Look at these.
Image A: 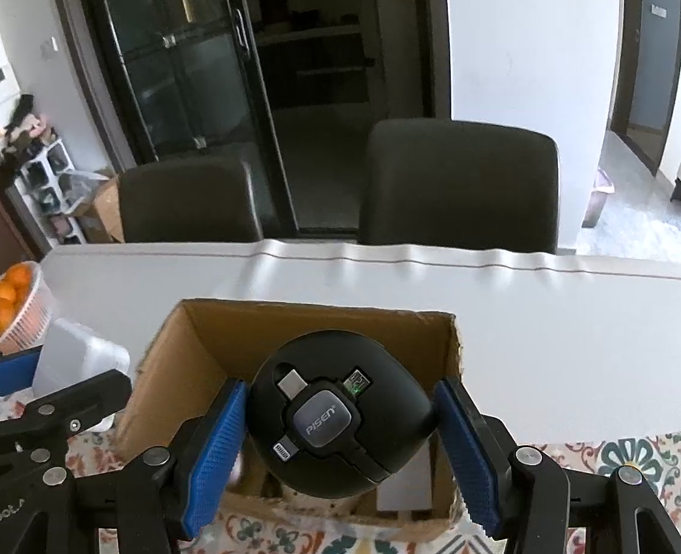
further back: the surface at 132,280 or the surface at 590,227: the surface at 590,227
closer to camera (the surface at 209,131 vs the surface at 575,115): the surface at 575,115
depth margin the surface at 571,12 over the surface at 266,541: 50.8 cm
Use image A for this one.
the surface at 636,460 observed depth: 26.2 cm
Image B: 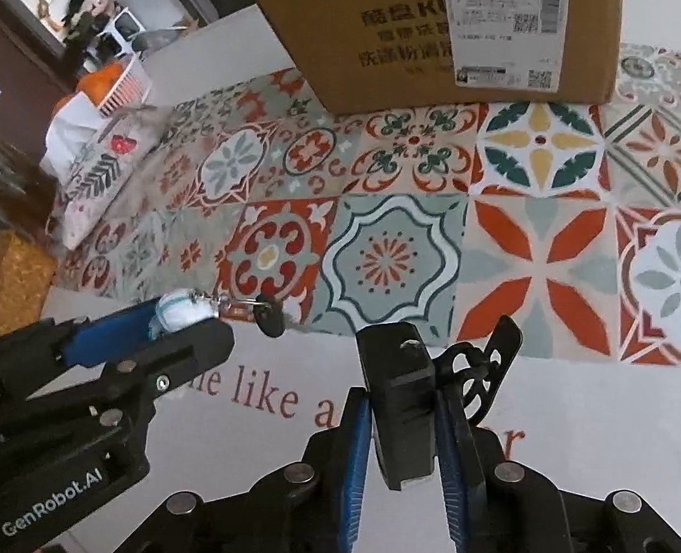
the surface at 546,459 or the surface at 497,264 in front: the surface at 546,459
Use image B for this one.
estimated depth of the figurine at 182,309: 14.1 cm
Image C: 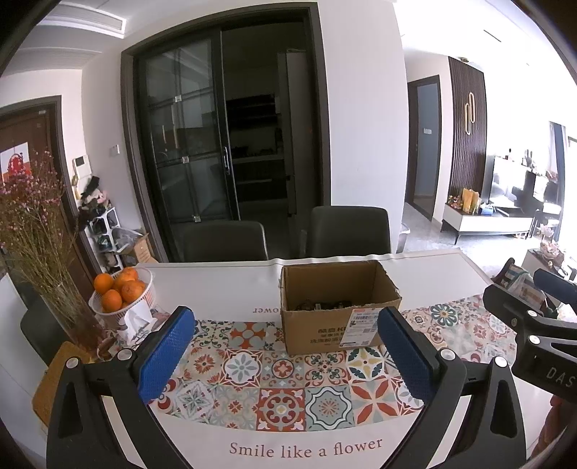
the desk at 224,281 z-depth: 72.3 cm
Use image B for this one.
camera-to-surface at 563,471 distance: 14.9 cm
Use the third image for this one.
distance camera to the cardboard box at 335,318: 39.5 cm
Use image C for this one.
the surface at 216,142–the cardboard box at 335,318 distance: 153.5 cm
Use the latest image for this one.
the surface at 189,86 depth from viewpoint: 123.1 cm
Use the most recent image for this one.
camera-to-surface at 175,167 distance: 156.2 cm
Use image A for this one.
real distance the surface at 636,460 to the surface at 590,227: 174.9 cm
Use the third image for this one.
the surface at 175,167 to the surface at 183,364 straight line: 158.8 cm
